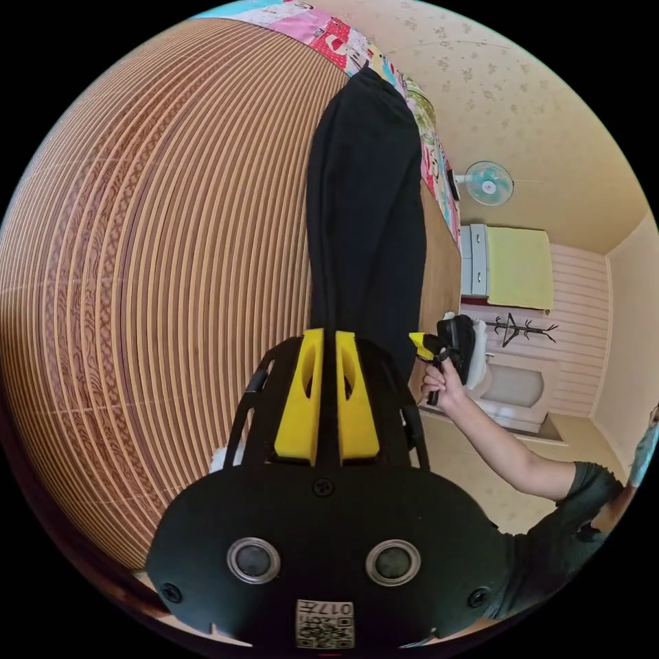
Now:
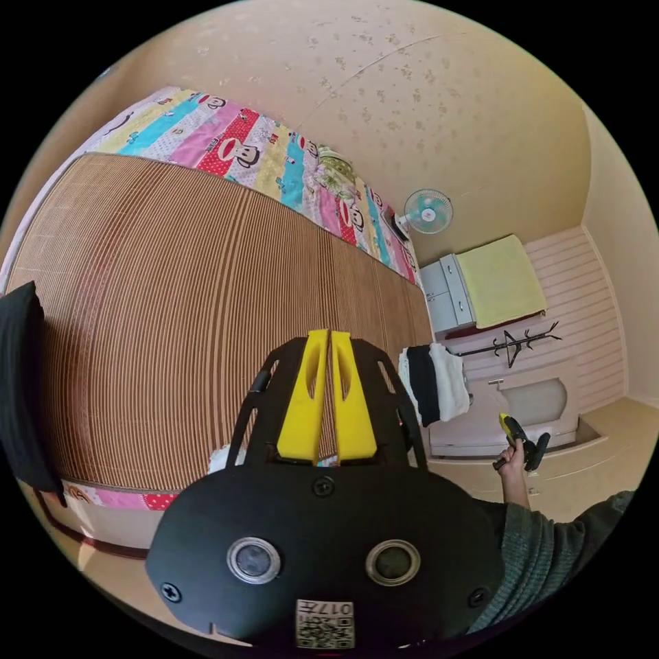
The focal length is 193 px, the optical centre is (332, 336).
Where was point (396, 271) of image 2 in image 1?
[451, 232]
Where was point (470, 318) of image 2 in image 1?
[484, 292]
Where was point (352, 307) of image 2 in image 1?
[431, 267]
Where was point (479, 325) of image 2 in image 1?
[490, 300]
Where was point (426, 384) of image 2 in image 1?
[464, 352]
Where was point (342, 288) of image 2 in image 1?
[428, 245]
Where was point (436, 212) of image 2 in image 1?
[497, 188]
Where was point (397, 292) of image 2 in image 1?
[450, 255]
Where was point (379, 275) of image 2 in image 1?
[444, 235]
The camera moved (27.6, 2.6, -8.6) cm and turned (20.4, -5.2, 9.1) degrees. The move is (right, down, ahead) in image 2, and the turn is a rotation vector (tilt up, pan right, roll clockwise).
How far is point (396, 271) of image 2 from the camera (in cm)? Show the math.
Same point in image 1: (451, 232)
Lens distortion: too large to triangulate
Depth ~ 99.1 cm
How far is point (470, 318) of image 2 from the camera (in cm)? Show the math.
Same point in image 1: (484, 292)
Lens distortion: too large to triangulate
Depth ~ 160.7 cm
